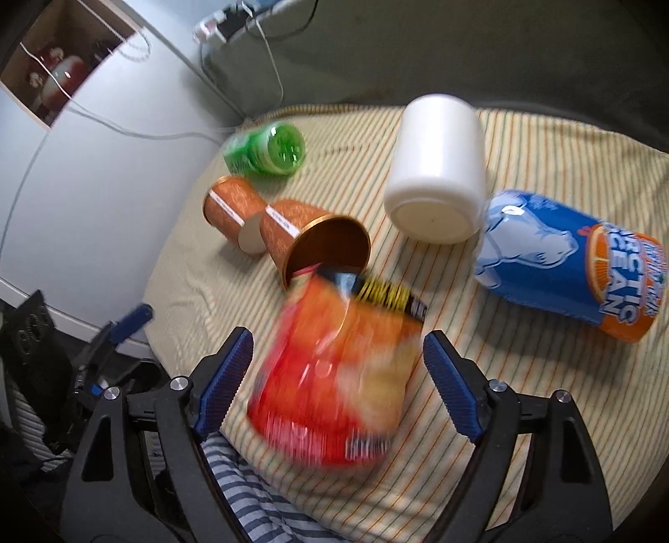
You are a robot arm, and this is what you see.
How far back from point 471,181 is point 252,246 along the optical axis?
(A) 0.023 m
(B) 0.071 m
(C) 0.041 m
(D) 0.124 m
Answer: D
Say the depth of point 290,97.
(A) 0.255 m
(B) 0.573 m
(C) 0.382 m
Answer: C
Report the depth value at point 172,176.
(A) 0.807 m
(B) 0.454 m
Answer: B
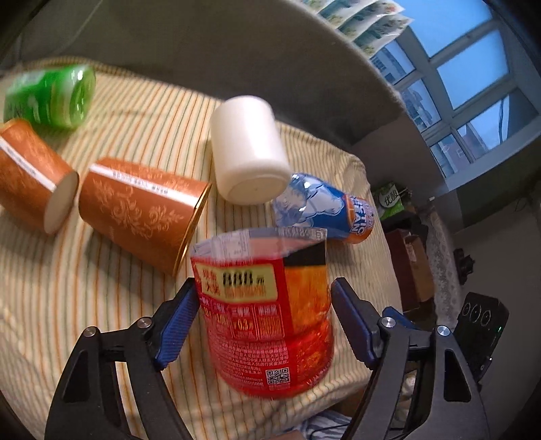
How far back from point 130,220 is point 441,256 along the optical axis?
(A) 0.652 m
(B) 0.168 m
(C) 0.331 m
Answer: A
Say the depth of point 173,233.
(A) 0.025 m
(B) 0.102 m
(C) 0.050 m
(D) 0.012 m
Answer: B
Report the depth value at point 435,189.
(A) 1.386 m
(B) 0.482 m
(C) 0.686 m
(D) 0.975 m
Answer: C
